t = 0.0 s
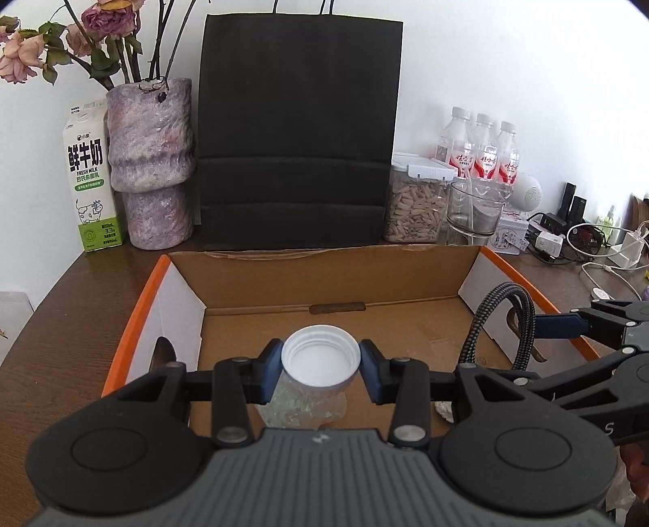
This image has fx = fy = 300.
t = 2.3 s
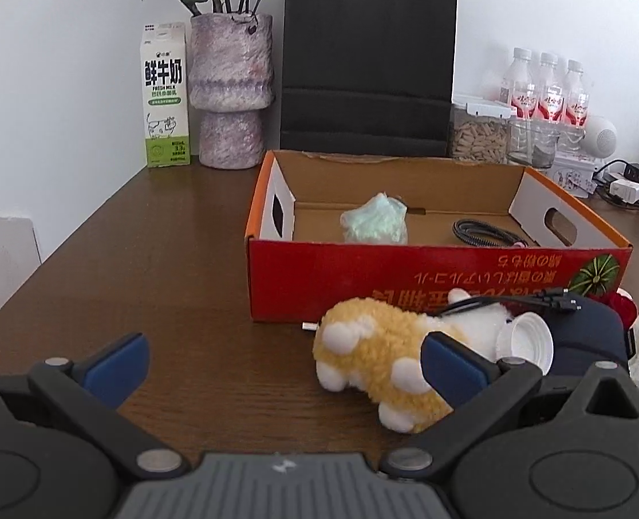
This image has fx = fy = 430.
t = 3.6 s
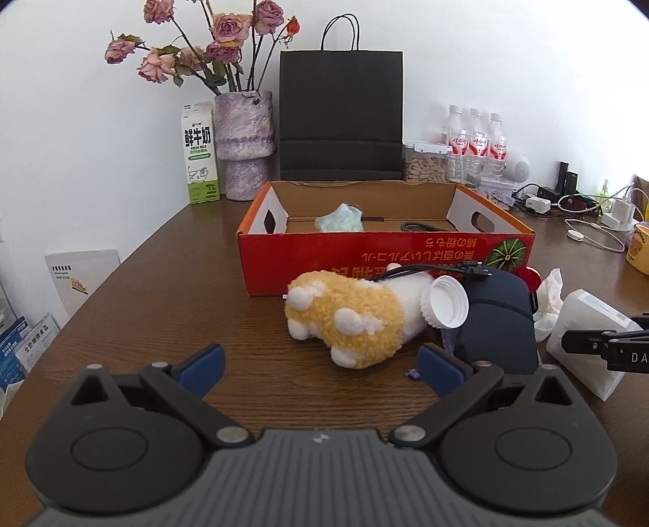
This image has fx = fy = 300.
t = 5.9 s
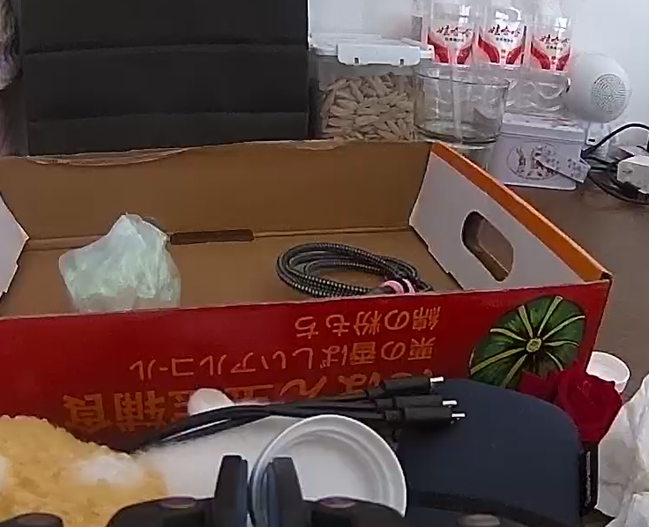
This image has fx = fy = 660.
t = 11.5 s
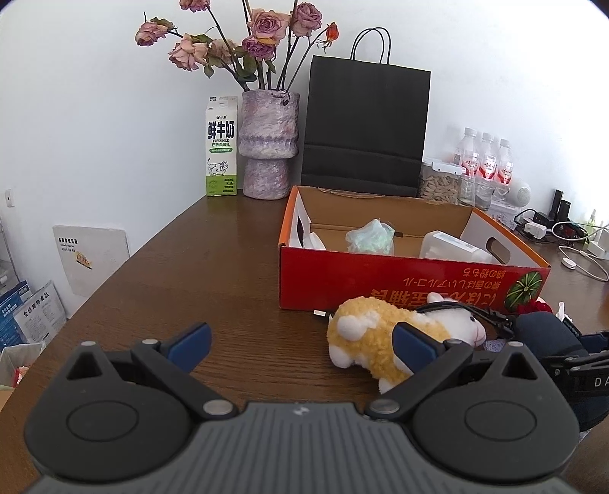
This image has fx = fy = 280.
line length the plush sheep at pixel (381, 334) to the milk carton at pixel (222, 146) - 55.1 centimetres.
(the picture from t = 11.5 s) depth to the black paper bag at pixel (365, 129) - 54.2 centimetres.
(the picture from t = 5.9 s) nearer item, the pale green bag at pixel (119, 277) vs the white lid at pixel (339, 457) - The white lid.
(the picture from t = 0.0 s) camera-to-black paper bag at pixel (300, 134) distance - 35.5 centimetres.
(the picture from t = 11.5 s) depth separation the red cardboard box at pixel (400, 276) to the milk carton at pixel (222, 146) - 33.2 centimetres.
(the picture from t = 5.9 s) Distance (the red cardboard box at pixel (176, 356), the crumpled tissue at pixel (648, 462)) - 19.3 centimetres.
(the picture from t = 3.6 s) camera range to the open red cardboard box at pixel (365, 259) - 29.4 centimetres.
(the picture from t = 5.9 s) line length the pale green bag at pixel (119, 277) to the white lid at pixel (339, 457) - 19.6 centimetres.
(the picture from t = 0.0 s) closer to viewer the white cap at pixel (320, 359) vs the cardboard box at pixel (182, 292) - The white cap.
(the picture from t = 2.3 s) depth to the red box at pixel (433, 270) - 30.1 centimetres.
